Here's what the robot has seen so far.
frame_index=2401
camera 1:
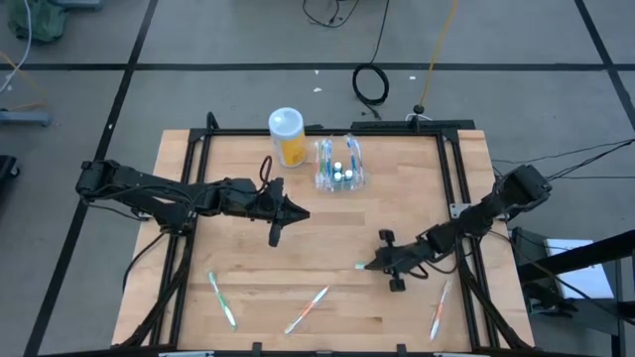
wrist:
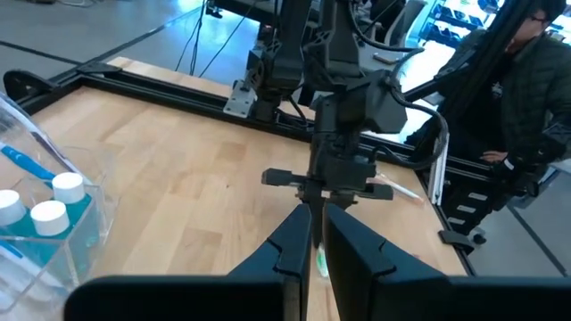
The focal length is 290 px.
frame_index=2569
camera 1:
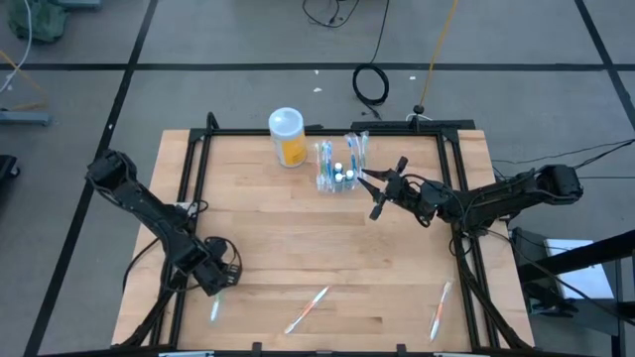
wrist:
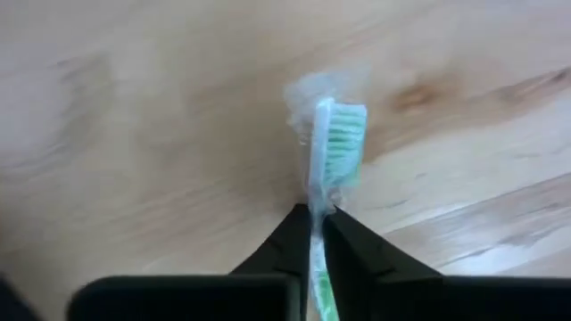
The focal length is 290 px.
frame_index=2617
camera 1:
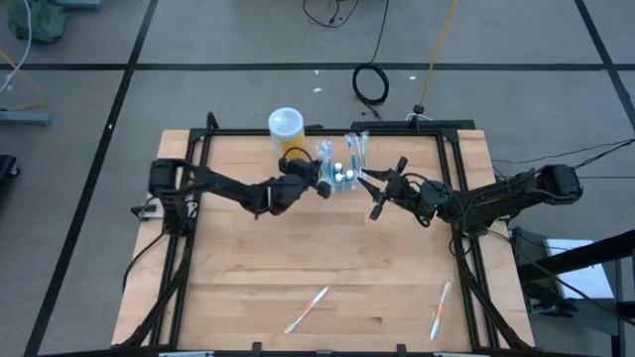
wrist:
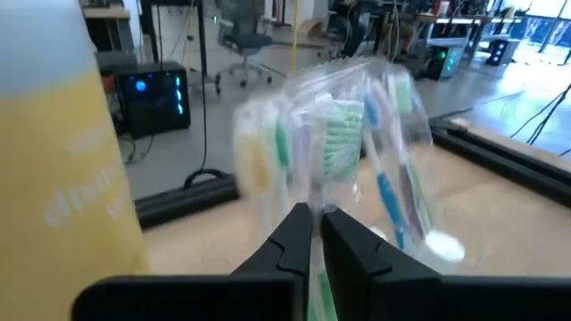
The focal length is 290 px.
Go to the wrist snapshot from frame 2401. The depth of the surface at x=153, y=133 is 0.504 meters.
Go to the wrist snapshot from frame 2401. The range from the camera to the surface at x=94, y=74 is 0.572 meters.
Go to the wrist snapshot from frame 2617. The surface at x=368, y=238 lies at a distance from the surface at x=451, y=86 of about 4.623 meters.
